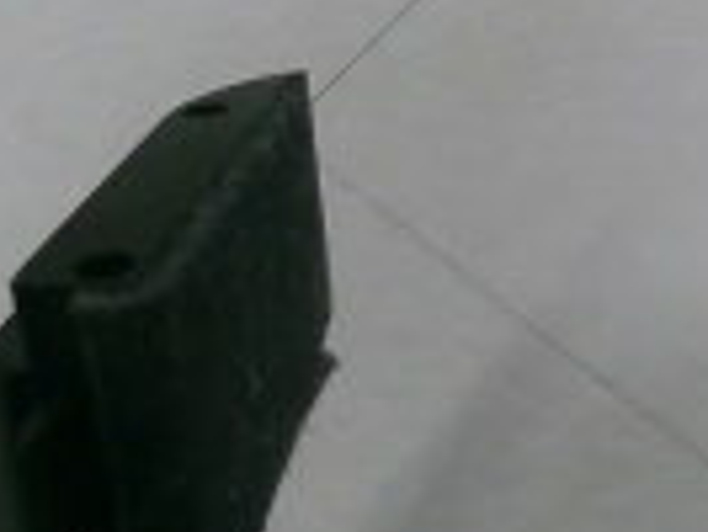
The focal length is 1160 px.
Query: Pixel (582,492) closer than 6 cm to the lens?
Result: No.
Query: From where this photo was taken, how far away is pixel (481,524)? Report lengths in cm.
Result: 12.6
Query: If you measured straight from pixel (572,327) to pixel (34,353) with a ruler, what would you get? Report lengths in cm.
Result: 6.6
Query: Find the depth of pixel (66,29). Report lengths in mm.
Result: 170
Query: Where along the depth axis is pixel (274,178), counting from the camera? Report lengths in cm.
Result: 10.1
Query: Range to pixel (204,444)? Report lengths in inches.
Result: 3.5
